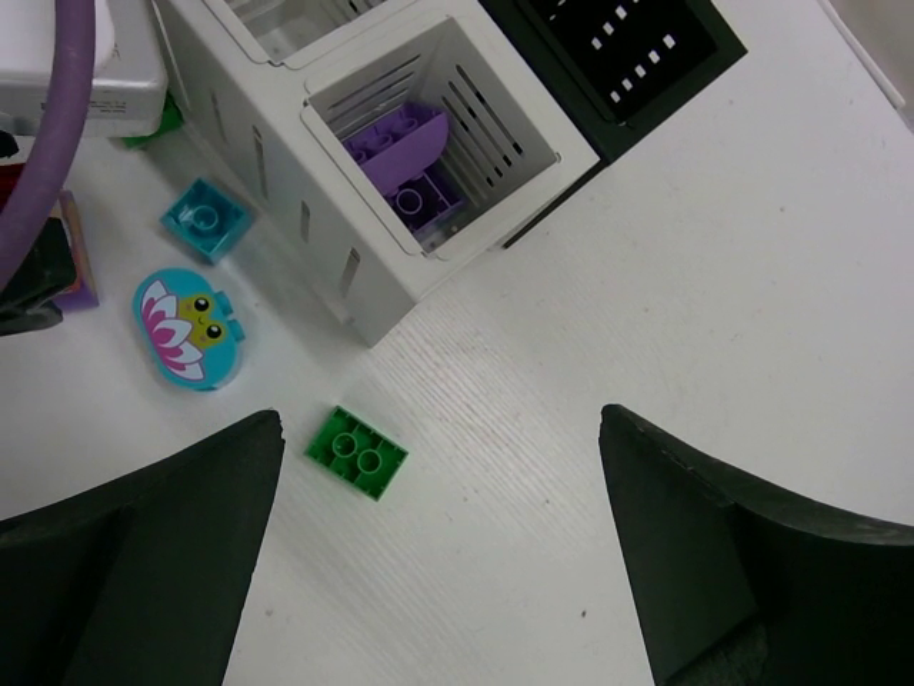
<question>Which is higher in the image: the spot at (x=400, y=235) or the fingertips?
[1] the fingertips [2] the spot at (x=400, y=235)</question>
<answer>[2] the spot at (x=400, y=235)</answer>
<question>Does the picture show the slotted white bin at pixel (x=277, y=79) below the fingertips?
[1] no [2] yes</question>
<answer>[1] no</answer>
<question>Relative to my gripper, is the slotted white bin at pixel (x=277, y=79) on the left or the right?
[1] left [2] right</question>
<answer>[1] left</answer>
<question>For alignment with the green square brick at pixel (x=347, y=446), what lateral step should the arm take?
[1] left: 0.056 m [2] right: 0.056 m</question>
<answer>[1] left: 0.056 m</answer>
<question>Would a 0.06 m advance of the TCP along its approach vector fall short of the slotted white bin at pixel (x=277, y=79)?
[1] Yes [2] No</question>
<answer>[1] Yes</answer>
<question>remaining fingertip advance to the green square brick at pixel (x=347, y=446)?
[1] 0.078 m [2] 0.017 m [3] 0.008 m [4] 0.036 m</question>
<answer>[1] 0.078 m</answer>
